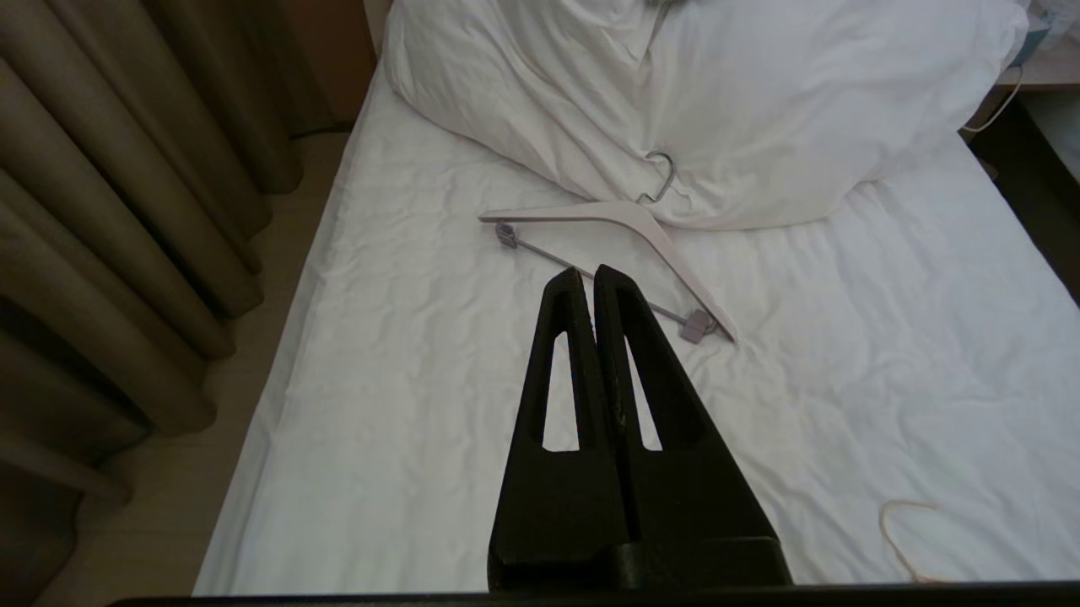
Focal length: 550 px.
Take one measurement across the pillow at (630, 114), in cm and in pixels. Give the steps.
Actual size ≈ 95.7 cm
Edge pixels: (423, 114), (970, 114)
Size in the image = 970 − 423 = 547 px
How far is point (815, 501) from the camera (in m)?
0.64
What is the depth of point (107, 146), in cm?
110.1
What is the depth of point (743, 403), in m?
0.72
